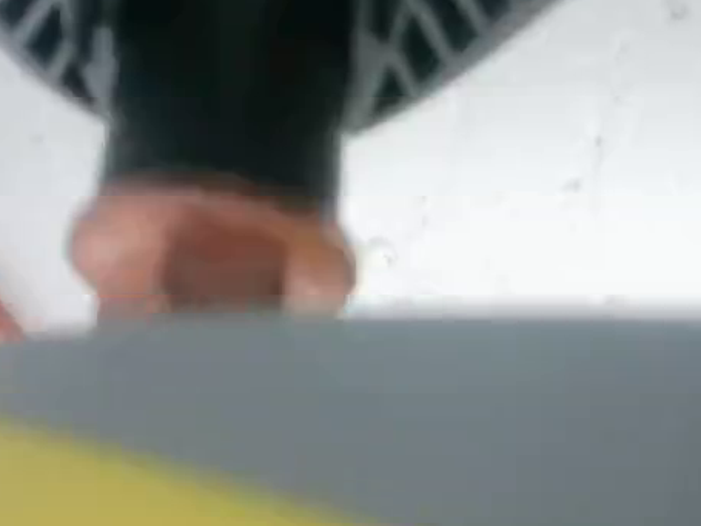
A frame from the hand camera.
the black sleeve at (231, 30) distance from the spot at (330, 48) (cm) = 1.5
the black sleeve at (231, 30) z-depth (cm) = 9.6
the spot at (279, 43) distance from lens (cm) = 9.8
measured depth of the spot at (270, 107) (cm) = 9.6
